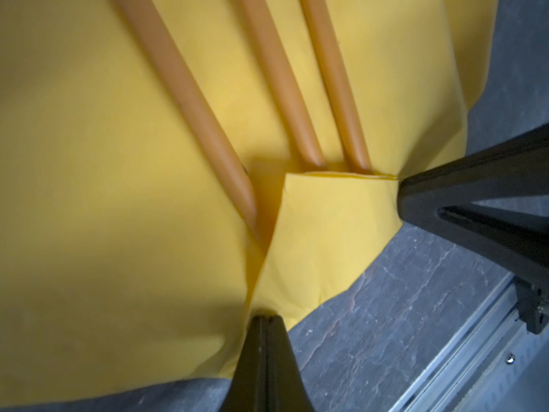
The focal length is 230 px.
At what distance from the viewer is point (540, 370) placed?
250 mm

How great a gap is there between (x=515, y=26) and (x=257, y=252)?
0.591 ft

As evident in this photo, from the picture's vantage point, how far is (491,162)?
87 millimetres

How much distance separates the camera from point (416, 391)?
16.8 centimetres

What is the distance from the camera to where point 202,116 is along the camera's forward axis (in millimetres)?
67

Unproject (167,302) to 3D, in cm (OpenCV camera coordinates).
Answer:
(-3.6, 3.1, 7.8)

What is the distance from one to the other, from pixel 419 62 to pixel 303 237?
0.290 ft

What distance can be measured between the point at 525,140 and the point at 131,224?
5.45 inches

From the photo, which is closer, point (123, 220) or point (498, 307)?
point (123, 220)

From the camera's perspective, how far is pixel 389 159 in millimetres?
105

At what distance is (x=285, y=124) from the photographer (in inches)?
3.21

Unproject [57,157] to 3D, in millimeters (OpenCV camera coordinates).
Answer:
(-58, -12, 59)

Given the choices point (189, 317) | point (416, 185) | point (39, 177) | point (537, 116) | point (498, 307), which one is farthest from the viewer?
point (498, 307)

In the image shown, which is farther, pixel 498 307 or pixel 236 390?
pixel 498 307

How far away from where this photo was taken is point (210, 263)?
0.081 m

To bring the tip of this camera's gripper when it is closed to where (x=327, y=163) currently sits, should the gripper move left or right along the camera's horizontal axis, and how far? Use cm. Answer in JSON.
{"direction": "right", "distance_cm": 2.6}

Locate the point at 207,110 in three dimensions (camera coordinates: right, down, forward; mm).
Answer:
(-20, -27, 68)

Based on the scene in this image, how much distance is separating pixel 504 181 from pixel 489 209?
29mm

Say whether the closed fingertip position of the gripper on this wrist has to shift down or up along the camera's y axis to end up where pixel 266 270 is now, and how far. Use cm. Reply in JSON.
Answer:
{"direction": "up", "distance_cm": 2.6}

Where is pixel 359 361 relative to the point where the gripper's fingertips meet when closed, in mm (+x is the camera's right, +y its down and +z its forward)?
(51, 33, 38)

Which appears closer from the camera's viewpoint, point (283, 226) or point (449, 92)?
point (283, 226)

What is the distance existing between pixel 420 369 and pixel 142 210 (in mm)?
197

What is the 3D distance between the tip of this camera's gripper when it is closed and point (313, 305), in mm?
24

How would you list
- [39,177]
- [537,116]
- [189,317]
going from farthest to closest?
1. [537,116]
2. [189,317]
3. [39,177]

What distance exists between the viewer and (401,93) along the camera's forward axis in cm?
10.1

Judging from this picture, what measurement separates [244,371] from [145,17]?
0.311 feet

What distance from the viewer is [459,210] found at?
103 millimetres
